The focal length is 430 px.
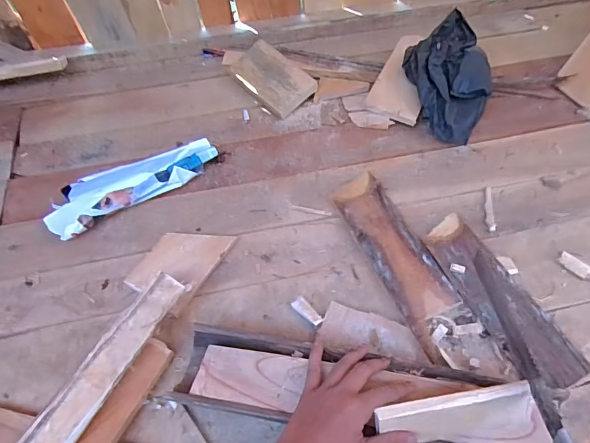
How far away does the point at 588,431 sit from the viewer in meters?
0.50

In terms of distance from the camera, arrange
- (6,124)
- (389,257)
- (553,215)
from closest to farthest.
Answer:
(389,257), (553,215), (6,124)

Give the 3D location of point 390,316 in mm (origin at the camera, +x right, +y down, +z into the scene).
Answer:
(127, 127, 575)

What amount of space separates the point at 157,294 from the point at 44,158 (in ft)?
1.29

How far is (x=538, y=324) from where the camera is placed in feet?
1.76

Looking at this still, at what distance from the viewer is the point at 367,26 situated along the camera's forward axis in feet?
3.05

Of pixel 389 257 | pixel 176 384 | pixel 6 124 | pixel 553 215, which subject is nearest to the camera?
pixel 176 384

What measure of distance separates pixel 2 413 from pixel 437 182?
0.67m

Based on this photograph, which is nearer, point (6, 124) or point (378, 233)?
point (378, 233)

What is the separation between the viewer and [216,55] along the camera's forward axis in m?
0.90

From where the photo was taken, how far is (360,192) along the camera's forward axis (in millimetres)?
672

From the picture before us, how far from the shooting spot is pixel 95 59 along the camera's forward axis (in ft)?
2.79

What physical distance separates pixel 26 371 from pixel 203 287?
0.24 meters

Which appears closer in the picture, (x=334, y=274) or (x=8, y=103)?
(x=334, y=274)

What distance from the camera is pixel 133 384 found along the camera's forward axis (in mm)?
495

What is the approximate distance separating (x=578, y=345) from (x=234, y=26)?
32.52 inches

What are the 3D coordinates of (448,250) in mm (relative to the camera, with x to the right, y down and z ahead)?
(213, 40, 595)

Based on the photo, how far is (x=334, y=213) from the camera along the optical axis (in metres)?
0.66

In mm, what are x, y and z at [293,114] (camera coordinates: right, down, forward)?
(-2, -198, 795)

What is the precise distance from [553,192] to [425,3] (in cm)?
53.5

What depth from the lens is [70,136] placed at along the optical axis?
0.77m

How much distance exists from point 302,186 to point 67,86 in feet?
1.72
